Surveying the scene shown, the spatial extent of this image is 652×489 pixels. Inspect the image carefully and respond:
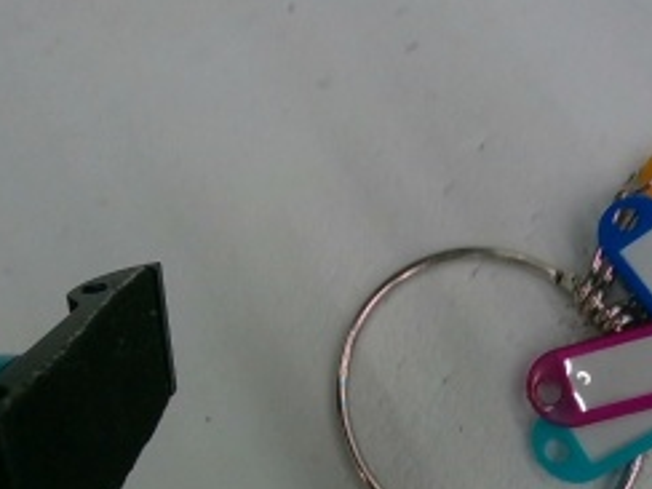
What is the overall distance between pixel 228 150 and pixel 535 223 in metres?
0.100

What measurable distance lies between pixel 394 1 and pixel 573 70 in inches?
2.60

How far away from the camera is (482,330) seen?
16.9 cm

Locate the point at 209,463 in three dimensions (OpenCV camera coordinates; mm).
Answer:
(-32, 61, 162)

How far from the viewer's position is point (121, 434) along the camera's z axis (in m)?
0.079

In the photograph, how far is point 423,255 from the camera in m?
0.176

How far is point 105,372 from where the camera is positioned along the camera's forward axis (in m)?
0.077

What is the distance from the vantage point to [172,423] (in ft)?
0.544

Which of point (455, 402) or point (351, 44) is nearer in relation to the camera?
point (455, 402)

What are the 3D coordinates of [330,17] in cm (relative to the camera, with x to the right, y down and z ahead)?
(0.2, -7.8, 20.3)

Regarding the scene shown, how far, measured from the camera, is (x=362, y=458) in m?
0.159

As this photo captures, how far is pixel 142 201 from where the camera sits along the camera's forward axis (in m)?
0.187

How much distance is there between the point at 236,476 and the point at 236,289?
0.174 feet

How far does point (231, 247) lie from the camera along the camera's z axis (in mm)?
181

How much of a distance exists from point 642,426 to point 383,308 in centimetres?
7.7

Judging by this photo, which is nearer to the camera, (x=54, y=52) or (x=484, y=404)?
(x=484, y=404)
